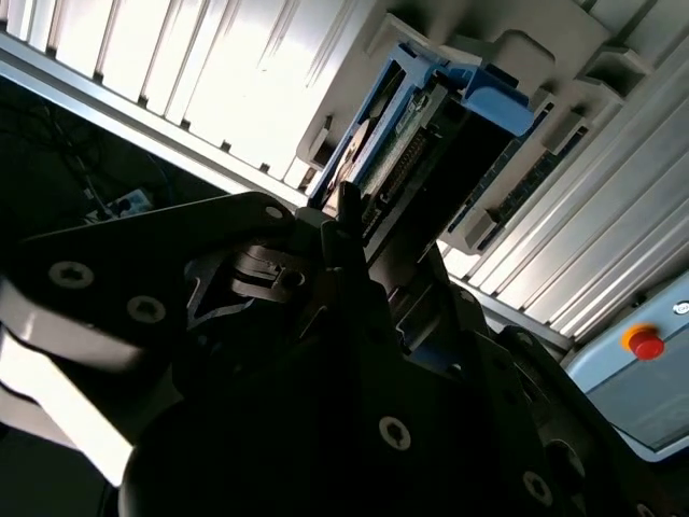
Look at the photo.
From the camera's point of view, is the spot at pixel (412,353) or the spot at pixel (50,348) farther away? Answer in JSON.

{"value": "spot at pixel (412,353)"}

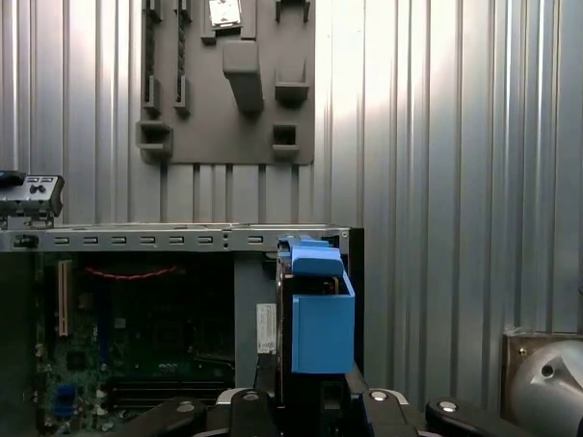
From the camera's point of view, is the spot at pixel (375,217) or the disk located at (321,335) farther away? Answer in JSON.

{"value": "spot at pixel (375,217)"}

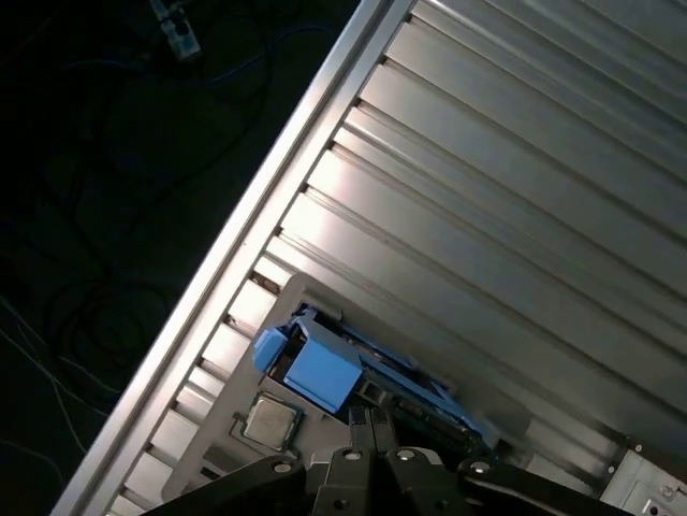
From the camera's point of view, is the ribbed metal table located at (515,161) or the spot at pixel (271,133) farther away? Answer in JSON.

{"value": "spot at pixel (271,133)"}

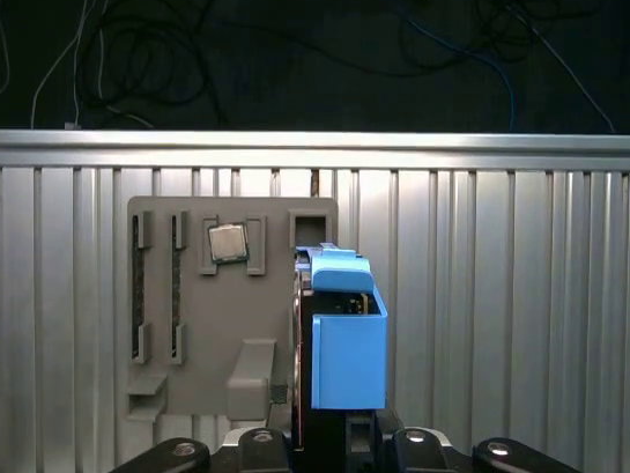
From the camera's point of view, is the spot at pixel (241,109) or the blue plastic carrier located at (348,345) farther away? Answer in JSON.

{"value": "spot at pixel (241,109)"}

